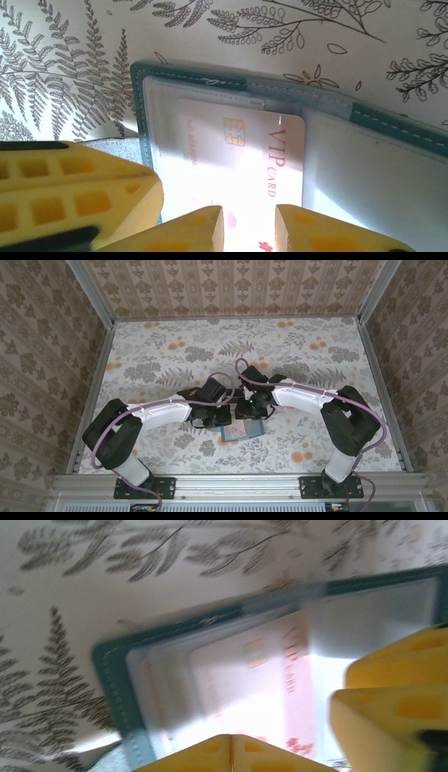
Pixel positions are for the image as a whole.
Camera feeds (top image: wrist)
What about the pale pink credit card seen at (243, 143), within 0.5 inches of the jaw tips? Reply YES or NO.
NO.

